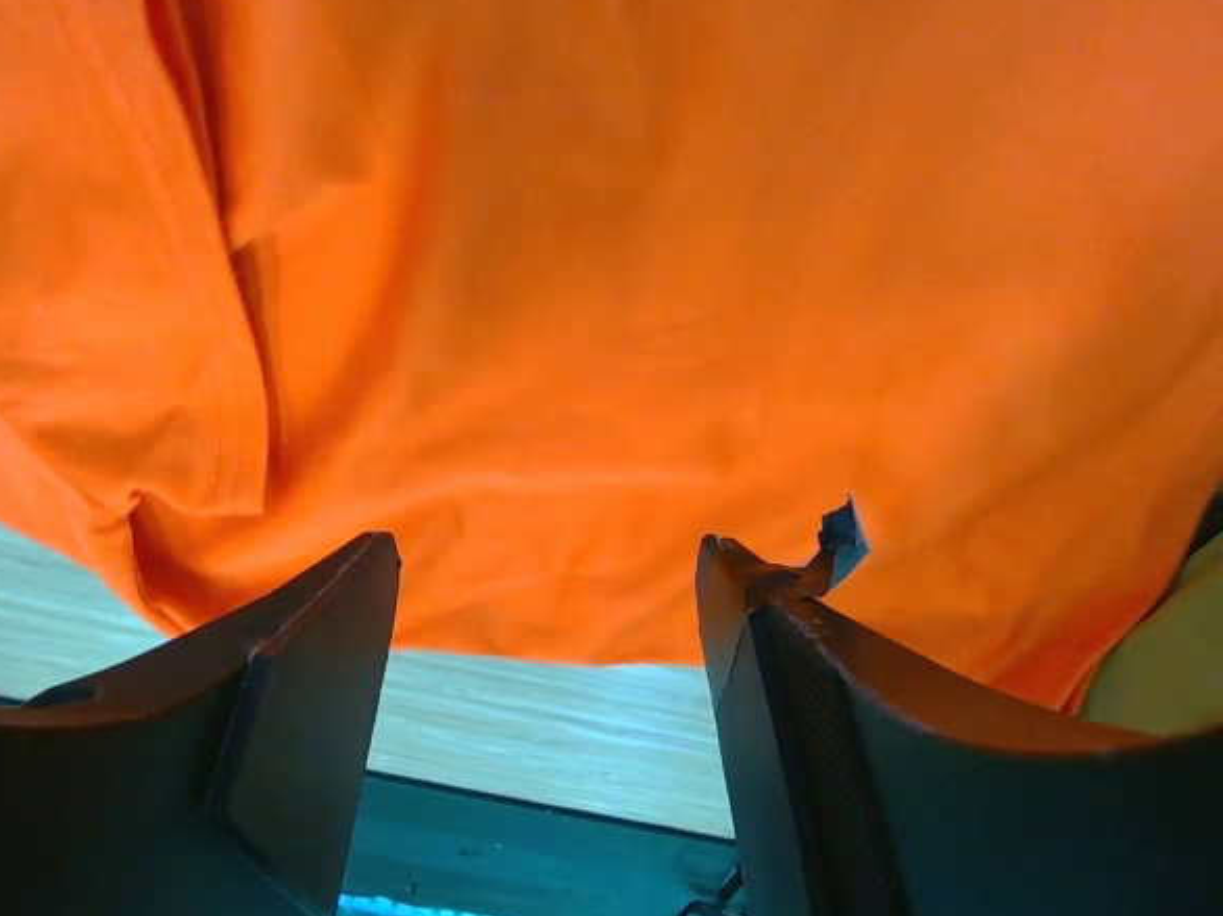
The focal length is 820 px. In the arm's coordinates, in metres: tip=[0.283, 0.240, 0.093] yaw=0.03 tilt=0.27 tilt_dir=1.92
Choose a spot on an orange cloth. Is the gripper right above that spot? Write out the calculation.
Orange cloth: pixel (552, 268)
Where the gripper would land: (573, 352)
Offset right in the image ≈ -0.005 m
Offset up in the image ≈ 0.023 m
Image right, in the arm's axes = (cos(yaw), sin(yaw)) = (cos(0.03), sin(0.03)) = (1.000, 0.030)
Image up, in the arm's axes = (-sin(yaw), cos(yaw)) = (-0.030, 1.000)
Move = offset right × image right + offset up × image up = -0.005 × (1.000, 0.030) + 0.023 × (-0.030, 1.000) = (-0.006, 0.023) m
Target = tip + move = (0.283, 0.240) + (-0.006, 0.023) = (0.277, 0.263) m
Length of the move = √((-0.006)² + 0.023²) = 0.024 m
Lined up (within 0.02 m)? 0.024 ≥ 0.02, so no
